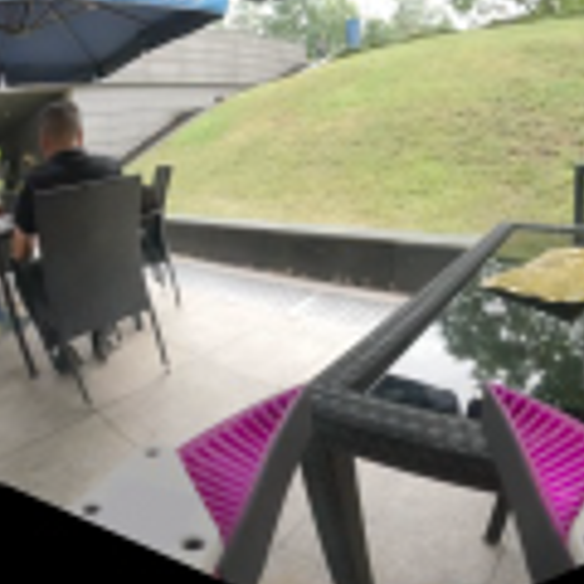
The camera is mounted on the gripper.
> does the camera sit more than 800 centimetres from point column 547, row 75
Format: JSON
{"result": false}
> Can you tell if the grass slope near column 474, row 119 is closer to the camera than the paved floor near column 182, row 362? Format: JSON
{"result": false}
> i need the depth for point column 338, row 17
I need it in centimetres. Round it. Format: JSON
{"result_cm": 515}
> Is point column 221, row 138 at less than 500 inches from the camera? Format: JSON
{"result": true}
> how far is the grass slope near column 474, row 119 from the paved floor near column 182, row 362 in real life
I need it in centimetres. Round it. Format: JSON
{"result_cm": 340}
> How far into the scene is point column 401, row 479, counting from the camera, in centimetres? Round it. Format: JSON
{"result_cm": 112}
